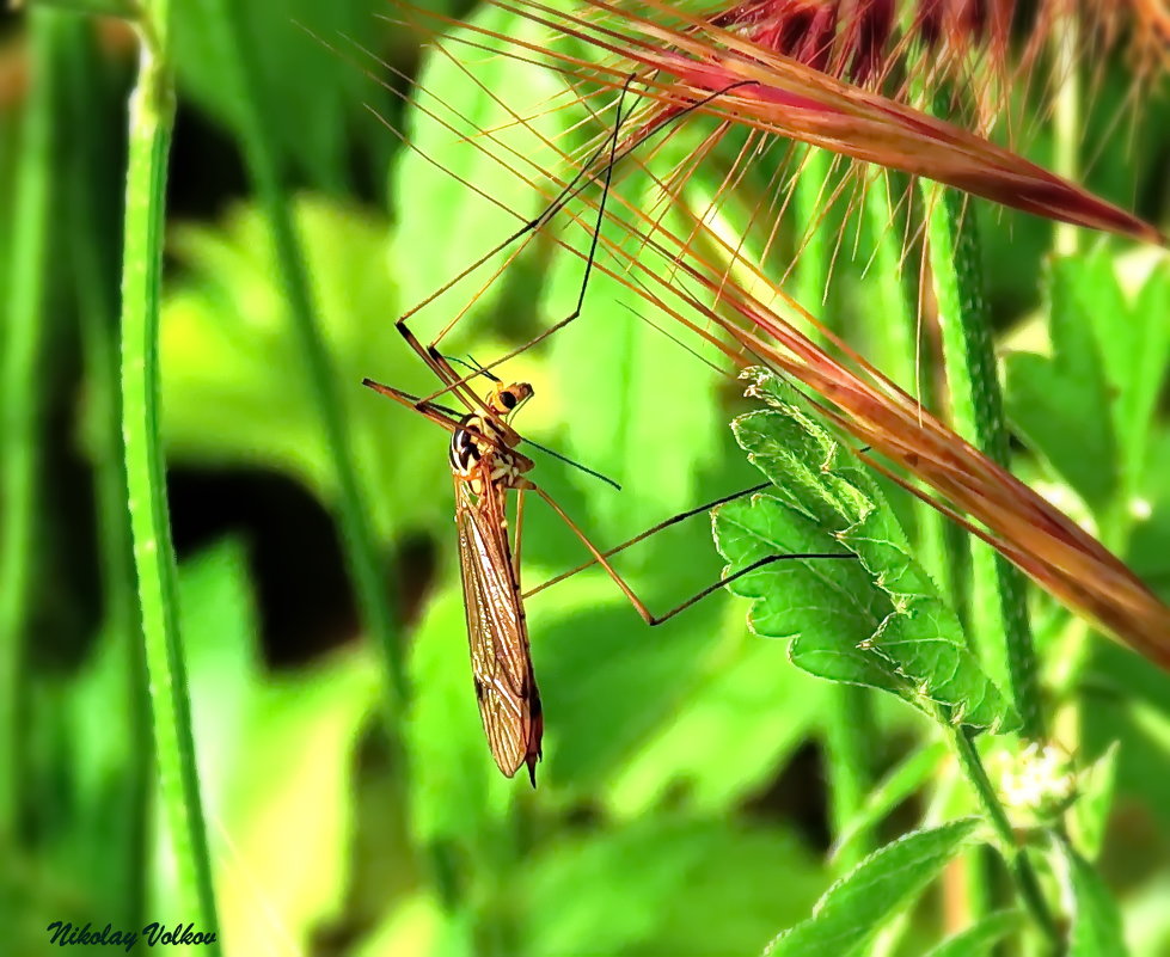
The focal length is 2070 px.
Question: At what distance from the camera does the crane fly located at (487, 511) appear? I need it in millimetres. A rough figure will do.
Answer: approx. 126mm

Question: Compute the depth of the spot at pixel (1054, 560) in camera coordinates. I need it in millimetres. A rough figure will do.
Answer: approx. 78mm

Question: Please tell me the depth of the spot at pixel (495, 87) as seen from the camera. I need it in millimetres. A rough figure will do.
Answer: approx. 127mm

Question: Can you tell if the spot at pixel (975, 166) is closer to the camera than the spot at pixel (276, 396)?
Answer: yes

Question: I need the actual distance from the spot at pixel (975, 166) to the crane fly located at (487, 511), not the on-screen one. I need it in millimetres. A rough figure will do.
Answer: approx. 53mm

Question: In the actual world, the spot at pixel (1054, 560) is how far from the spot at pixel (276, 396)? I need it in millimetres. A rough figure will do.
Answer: approx. 105mm

